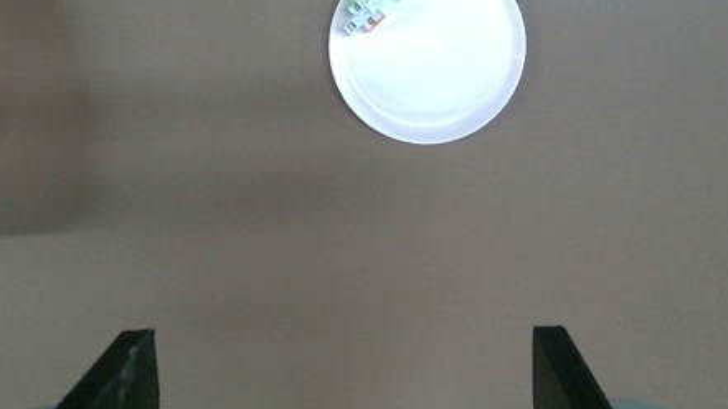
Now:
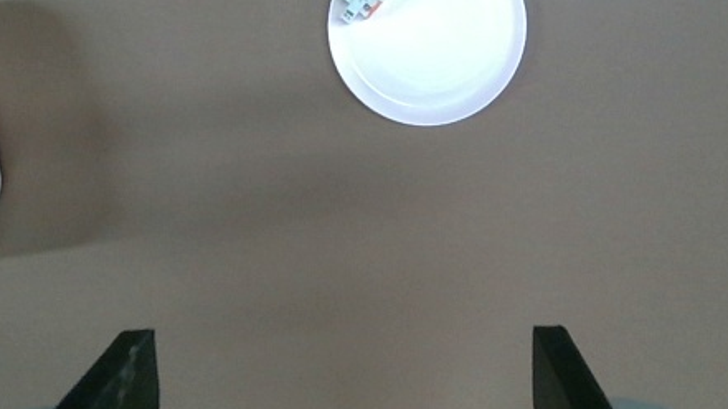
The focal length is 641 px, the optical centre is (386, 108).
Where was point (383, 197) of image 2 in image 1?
[367, 210]
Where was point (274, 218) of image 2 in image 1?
[255, 222]
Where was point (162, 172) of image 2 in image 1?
[145, 165]
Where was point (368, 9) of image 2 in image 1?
[372, 22]
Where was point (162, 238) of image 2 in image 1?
[138, 232]
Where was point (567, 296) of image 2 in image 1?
[538, 323]
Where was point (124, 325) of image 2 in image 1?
[89, 318]
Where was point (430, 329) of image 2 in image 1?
[400, 345]
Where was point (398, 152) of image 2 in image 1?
[386, 167]
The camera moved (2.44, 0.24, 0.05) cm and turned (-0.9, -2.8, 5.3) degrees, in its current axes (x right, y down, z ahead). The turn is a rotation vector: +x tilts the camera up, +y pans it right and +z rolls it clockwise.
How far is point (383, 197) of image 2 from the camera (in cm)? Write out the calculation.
In image 1: (367, 210)
Lens distortion: small
Without the rotation = (367, 210) rotated by (0.9, 2.8, -5.3) degrees = (407, 200)
Shift in x = 407 - 383 = 24 px
Pixels from centre = 407 - 386 = 21 px
Depth = (focal length × move right - pixels from centre × move ahead) / shift = (641 × 2.44 - 21 × 0.05) / 24 = (1564.04 - 1.05) / 24 = 1562.99 / 24 = 65.1 cm
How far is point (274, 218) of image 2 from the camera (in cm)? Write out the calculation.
In image 1: (255, 222)
Lens distortion: small
Without the rotation = (255, 222) rotated by (0.9, 2.8, -5.3) degrees = (298, 221)
Shift in x = 298 - 274 = 24 px
Pixels from centre = 298 - 386 = -88 px
Depth = (focal length × move right - pixels from centre × move ahead) / shift = (641 × 2.44 - (-88) × 0.05) / 24 = (1564.04 - (-4.4)) / 24 = 1568.44 / 24 = 65.4 cm
